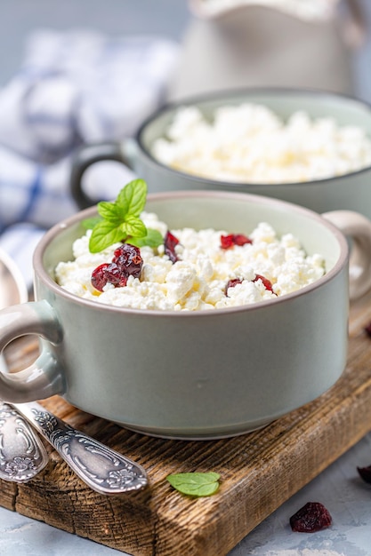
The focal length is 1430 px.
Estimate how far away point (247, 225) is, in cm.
56.2
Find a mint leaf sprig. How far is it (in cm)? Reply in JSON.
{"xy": [123, 220], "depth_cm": 52.8}
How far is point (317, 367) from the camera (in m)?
0.503
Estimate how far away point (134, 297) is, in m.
0.490
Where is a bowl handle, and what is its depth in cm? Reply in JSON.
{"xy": [92, 158], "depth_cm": 64.1}
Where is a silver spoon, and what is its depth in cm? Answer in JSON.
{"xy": [84, 453], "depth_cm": 48.9}
